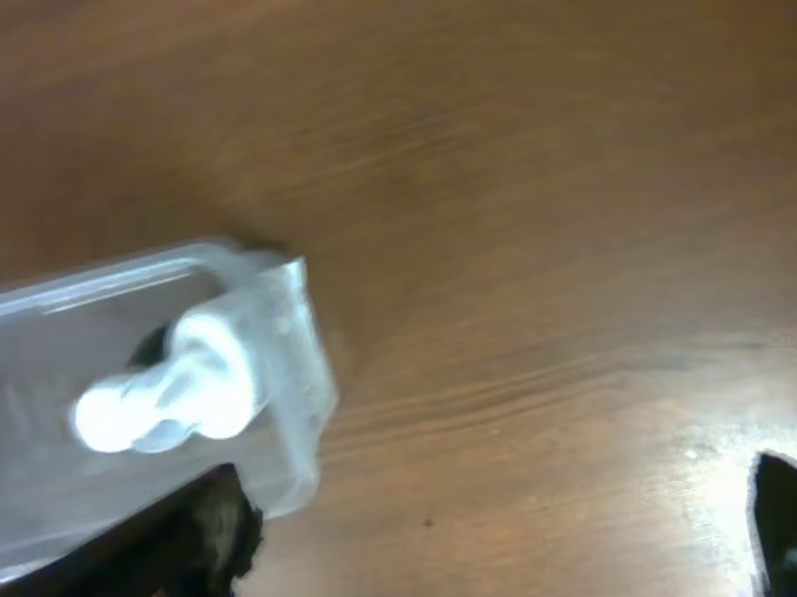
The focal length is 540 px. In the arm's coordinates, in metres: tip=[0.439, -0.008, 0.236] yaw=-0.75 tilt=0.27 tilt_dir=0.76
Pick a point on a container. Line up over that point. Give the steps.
Container: at (52, 337)
Spot straight below the gripper: (473, 290)
Gap right in the image: about -0.269 m
Gap up in the image: about -0.030 m
Image right, in the arm's axes = (cos(yaw), sin(yaw)) = (cos(-0.75), sin(-0.75)) = (0.732, -0.682)
Image up, in the arm's axes = (-sin(yaw), cos(yaw)) = (0.682, 0.732)
Move = gap right * image right + gap up * image up = -0.269 * (0.732, -0.682) + (-0.030) * (0.682, 0.732) = (-0.217, 0.161) m
Goal = tip + move = (0.439, -0.008) + (-0.217, 0.161) = (0.222, 0.153) m
Length of the move = sqrt((-0.217)^2 + 0.161^2) = 0.270 m
Lined up already (within 0.02 m)? 0.270 >= 0.02, so no
